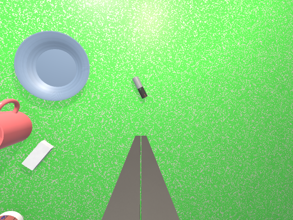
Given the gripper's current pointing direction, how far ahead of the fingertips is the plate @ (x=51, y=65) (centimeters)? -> 29 cm
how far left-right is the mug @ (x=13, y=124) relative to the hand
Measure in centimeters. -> 29 cm left
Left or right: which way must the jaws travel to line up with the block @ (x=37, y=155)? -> left
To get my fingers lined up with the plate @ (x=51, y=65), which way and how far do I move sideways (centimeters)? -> 24 cm left
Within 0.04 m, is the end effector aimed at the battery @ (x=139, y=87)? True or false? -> true
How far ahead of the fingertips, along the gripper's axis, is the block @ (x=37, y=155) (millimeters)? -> 187 mm
